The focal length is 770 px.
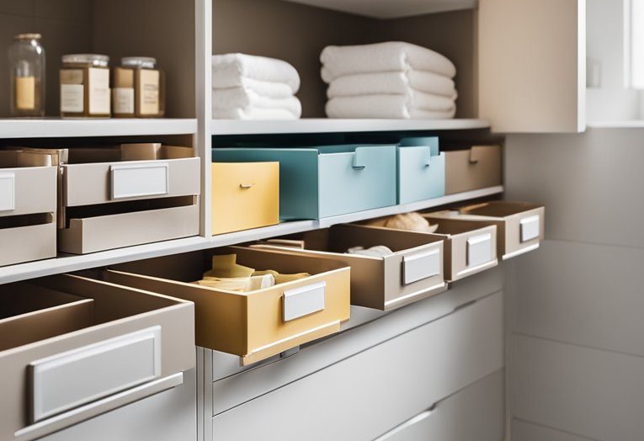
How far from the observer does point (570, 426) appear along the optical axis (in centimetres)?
220

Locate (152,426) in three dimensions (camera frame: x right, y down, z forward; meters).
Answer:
(-0.27, 0.33, 1.23)

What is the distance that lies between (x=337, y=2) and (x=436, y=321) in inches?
35.2

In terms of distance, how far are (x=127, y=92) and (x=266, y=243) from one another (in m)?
0.43

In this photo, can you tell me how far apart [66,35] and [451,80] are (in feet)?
3.45

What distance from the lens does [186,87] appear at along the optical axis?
4.33 ft

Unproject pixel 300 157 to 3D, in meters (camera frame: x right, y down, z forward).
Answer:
(-0.04, -0.12, 1.48)

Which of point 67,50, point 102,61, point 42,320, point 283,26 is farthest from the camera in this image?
point 283,26

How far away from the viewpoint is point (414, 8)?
7.15 feet

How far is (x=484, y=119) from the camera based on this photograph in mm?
2146

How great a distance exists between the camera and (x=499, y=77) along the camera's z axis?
2110mm

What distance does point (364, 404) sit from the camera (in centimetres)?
168

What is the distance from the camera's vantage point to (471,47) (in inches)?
85.4

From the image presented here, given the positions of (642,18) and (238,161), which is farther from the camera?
(642,18)

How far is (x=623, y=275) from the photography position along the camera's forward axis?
2077 mm

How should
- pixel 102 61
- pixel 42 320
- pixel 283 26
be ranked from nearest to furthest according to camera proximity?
pixel 42 320, pixel 102 61, pixel 283 26

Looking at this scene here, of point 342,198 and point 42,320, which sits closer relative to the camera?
point 42,320

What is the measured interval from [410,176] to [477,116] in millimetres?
522

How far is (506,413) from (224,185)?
1.37 m

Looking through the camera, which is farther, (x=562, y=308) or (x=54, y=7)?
(x=562, y=308)

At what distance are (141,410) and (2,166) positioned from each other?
0.44 metres

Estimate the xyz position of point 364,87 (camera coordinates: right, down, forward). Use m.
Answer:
(0.11, -0.34, 1.97)

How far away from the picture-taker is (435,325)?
1.93m
